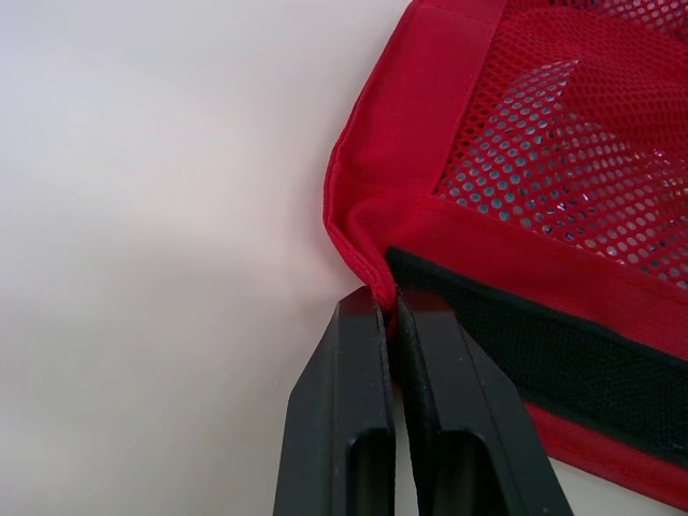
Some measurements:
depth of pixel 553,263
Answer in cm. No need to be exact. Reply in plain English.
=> The z-distance from the camera to pixel 553,263 is 10 cm.
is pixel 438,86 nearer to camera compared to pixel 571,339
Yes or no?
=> no
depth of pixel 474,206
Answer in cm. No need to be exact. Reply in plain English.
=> Along the camera's viewing axis, pixel 474,206 is 11 cm out.
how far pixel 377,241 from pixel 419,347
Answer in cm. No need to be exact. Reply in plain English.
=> A string stretched from pixel 377,241 to pixel 419,347 would measure 4 cm.
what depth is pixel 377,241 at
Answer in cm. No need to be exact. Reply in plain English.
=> The estimated depth of pixel 377,241 from the camera is 10 cm.
